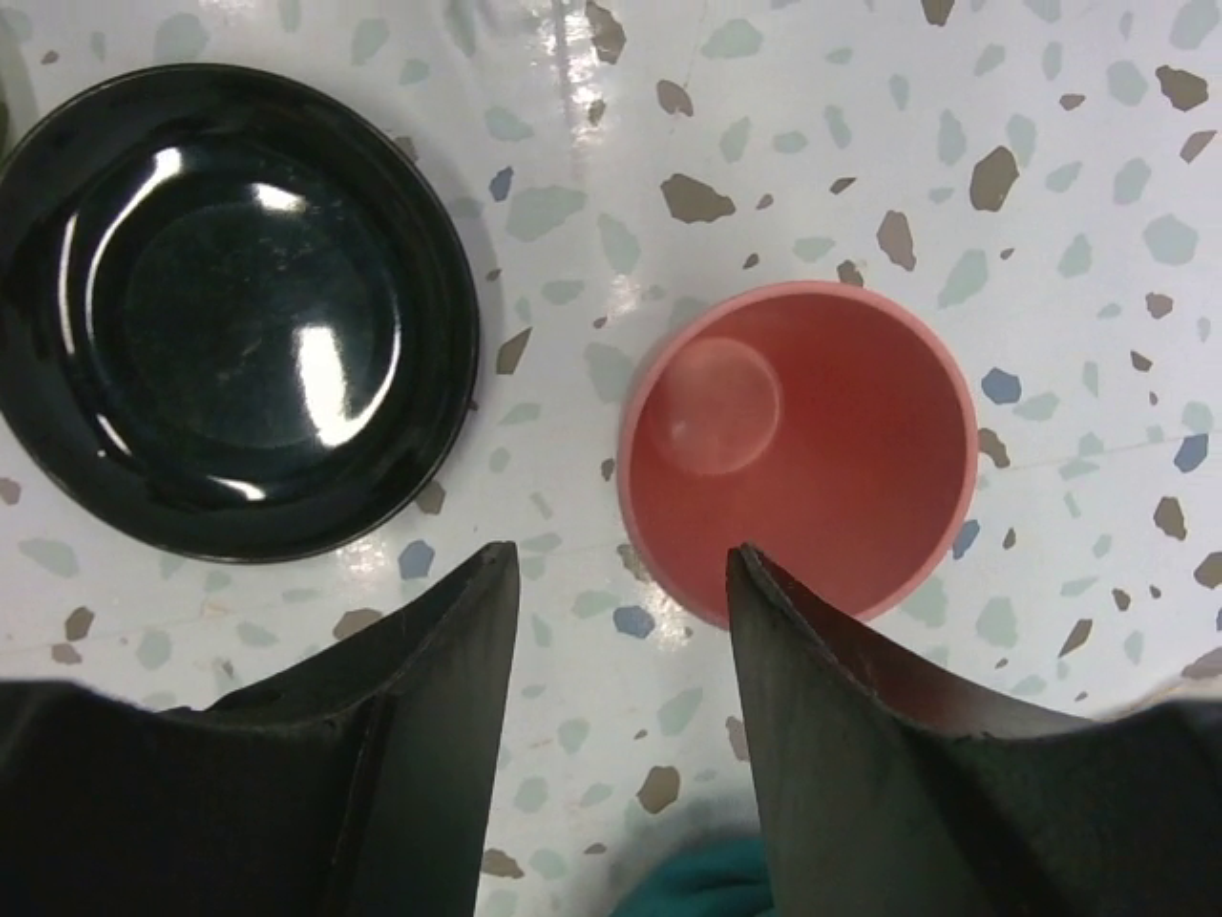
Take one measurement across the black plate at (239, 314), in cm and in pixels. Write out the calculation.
Actual span: about 14.7 cm
Edge pixels: (239, 69), (239, 558)
Span in the image = 558 - 69 = 489 px
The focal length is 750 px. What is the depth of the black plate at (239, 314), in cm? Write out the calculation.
Distance from the camera = focal length * actual span / span in the image = 750 * 14.7 / 489 = 22.5 cm
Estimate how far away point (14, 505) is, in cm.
25.3
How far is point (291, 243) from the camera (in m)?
0.239
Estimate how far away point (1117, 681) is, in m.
0.297
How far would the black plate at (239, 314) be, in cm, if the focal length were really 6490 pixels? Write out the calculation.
Distance from the camera = focal length * actual span / span in the image = 6490 * 14.7 / 489 = 195.1 cm
